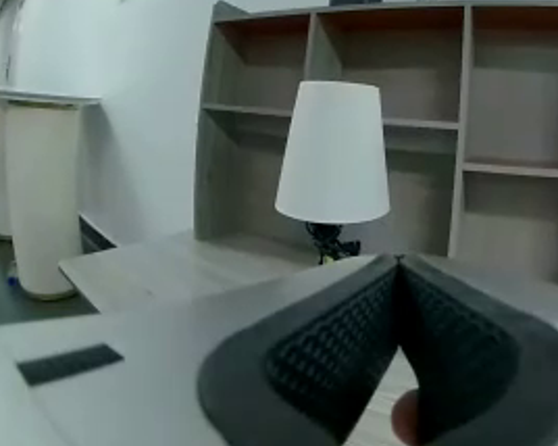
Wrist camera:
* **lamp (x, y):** x=332, y=157
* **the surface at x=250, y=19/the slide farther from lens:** Not in the image
